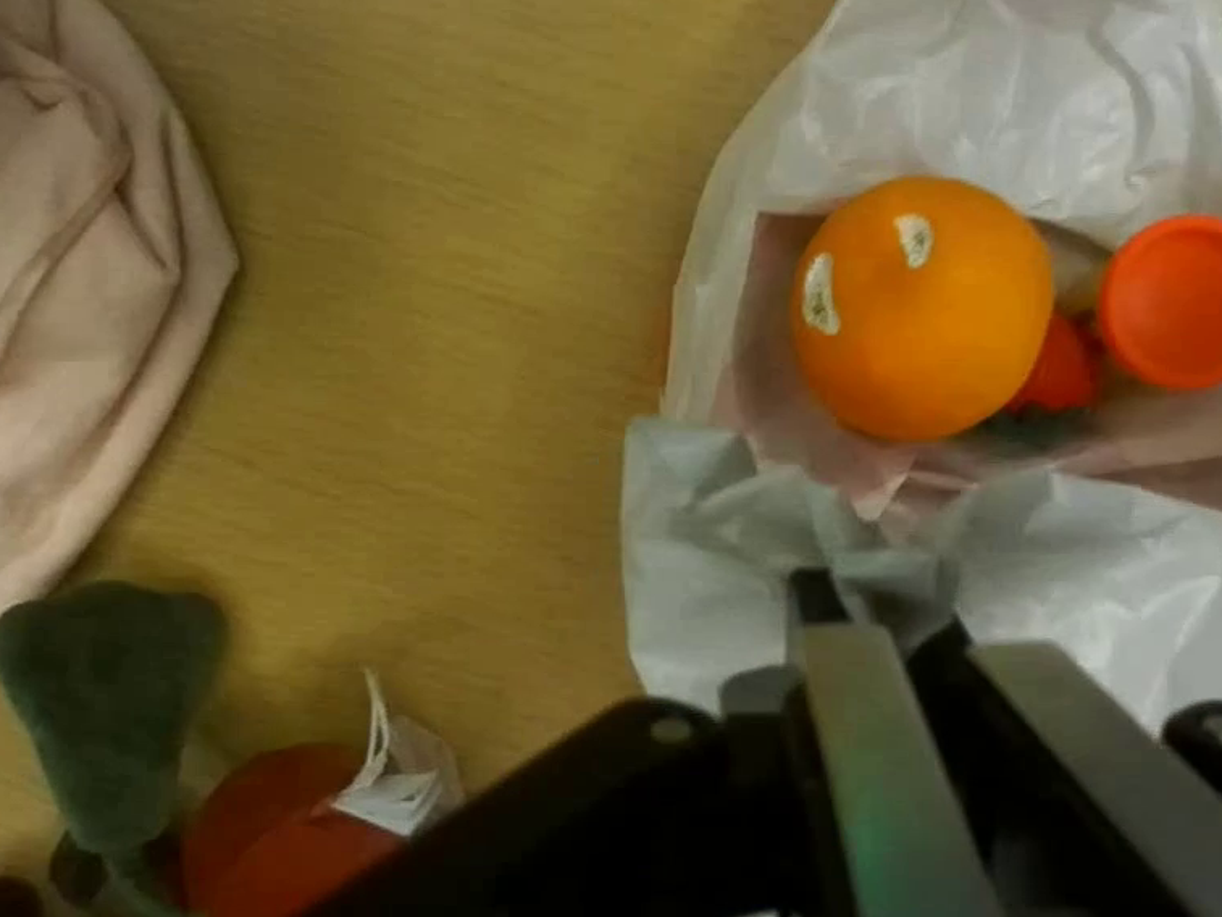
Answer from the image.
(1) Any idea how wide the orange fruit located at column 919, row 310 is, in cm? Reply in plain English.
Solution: Around 7.0 cm, I'd say.
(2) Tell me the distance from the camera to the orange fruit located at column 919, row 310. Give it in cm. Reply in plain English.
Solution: 31.8 cm, roughly.
